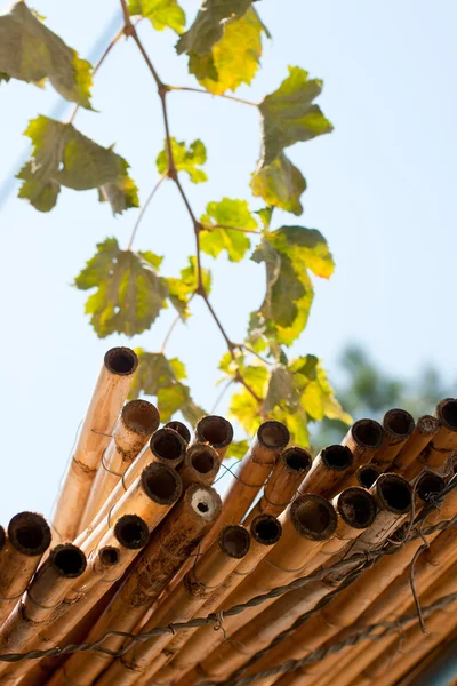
Input: How much farther away does the yellow-green leaf at 185,159 sit than pixel 208,28?
A: 0.37 metres
B: 0.59 metres
C: 0.23 metres
Output: A
Input: Determine whether the hollow bamboo opening at 313,517 or pixel 131,292 is closer to the camera.
A: the hollow bamboo opening at 313,517
B: pixel 131,292
Output: A
Input: Next, the distance between pixel 208,28 and the hollow bamboo opening at 313,517.
A: 0.28 metres
B: 0.91 metres
C: 0.51 metres
Output: C
